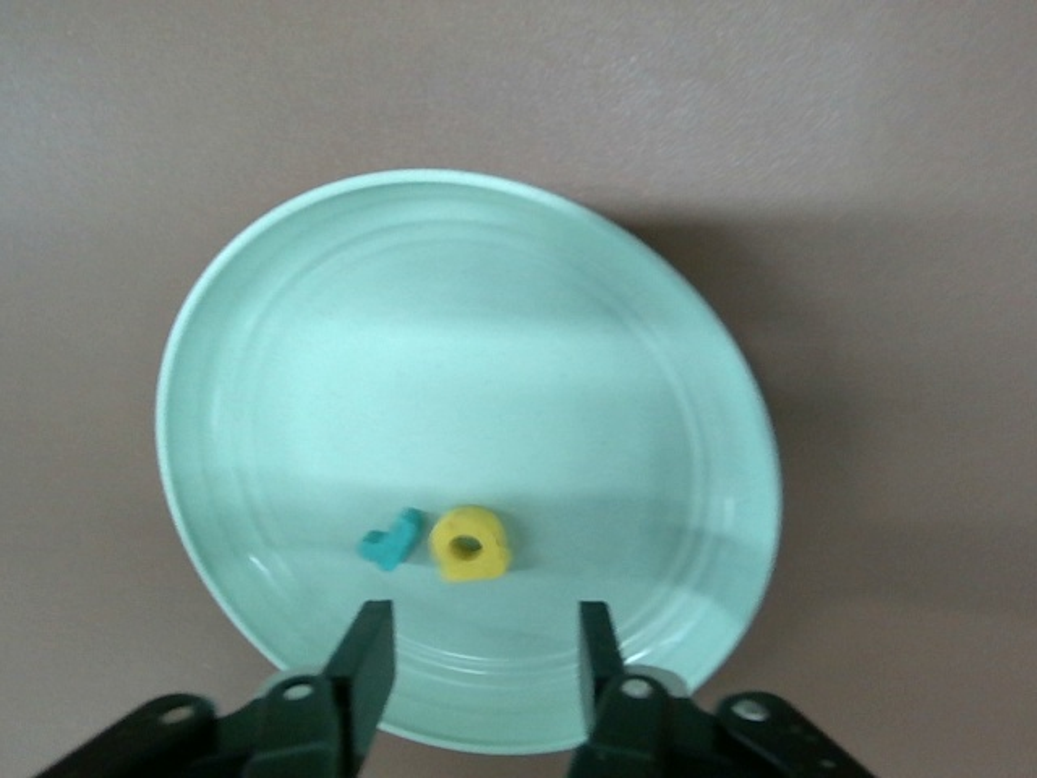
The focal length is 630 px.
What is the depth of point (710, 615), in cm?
19.5
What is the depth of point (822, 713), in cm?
22.0
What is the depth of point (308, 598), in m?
0.231
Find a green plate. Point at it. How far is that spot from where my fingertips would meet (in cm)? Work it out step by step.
Where the fingertips would meet: at (484, 633), depth ≈ 16.4 cm
Green plate: at (433, 341), depth ≈ 19.8 cm
Forward = object depth - fingertip depth = 19.8 - 16.4 = 3.4 cm
Right of the fingertips ≈ -1.8 cm
Down from the fingertips ≈ -8.0 cm
Total distance = √(forward² + right² + down²) = √(3.4² + (-1.8)² + (-8.0)²) = 8.9 cm
